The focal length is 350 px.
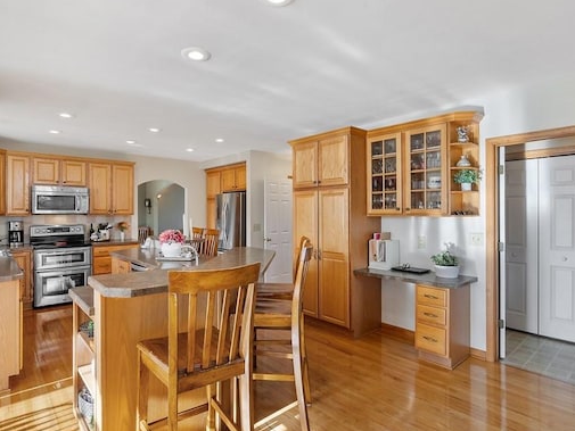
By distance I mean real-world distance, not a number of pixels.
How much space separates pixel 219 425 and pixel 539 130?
339cm

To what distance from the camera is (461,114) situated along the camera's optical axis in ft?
10.9

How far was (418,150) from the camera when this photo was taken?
361 cm

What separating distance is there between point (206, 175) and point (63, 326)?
390 cm

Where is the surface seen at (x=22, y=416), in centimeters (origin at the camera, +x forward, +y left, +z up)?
(226, 179, -136)

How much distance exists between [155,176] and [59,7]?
492 cm

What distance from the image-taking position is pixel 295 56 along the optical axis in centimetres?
243

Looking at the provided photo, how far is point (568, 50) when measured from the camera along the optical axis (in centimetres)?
244

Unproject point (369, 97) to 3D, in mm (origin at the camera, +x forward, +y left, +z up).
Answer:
(3316, -772, 1123)

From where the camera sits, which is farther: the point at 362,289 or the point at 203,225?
the point at 203,225

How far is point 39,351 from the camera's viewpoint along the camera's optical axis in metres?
3.31

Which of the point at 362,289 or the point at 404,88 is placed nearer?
the point at 404,88

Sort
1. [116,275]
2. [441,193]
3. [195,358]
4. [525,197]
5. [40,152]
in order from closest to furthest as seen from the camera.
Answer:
[195,358], [116,275], [441,193], [525,197], [40,152]

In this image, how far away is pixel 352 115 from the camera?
12.9 ft

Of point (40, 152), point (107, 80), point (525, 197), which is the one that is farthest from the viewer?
point (40, 152)

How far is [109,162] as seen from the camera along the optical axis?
18.5ft

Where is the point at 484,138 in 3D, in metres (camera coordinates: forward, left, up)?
(3.39, -1.87, 0.74)

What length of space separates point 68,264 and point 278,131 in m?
3.66

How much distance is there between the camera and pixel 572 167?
148 inches

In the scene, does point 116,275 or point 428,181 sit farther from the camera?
point 428,181

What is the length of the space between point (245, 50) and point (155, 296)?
168 centimetres

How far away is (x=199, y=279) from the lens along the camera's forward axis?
4.61ft

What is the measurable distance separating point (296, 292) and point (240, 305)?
682mm
